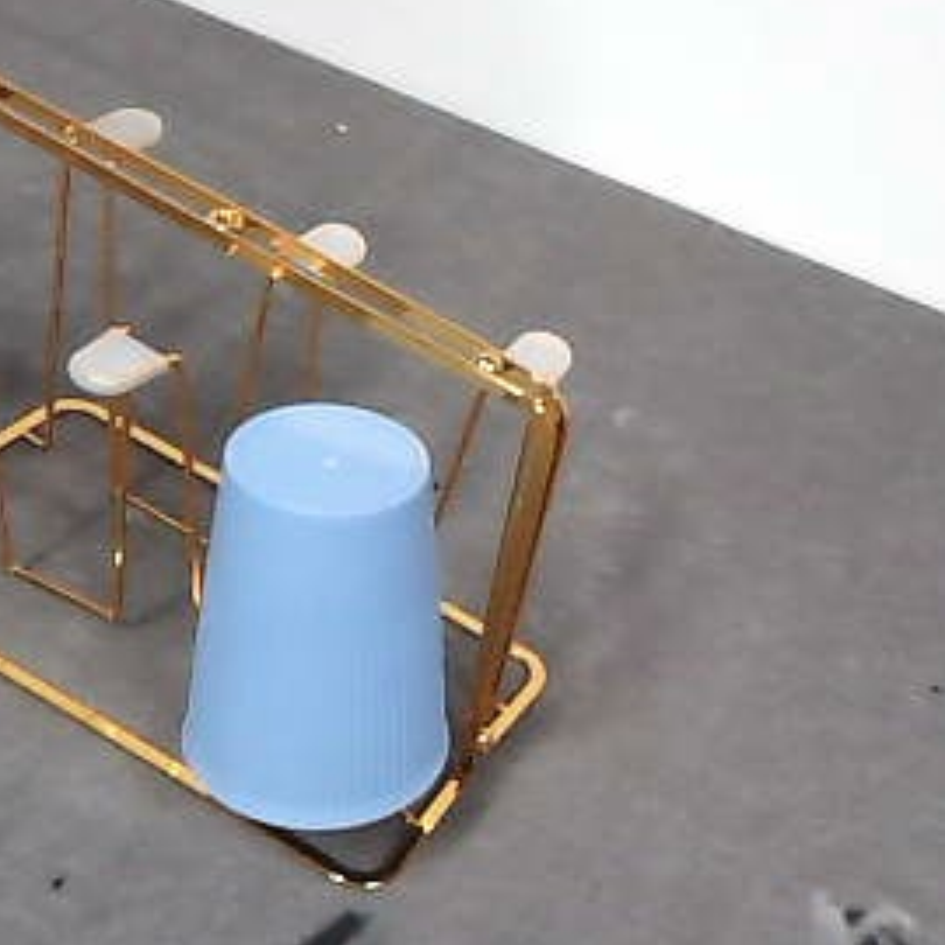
What's the actual width across the blue cup near x=316, y=677?
=> Close to 67 mm.
how long the blue cup near x=316, y=677 is?
=> It's about 129 mm long.
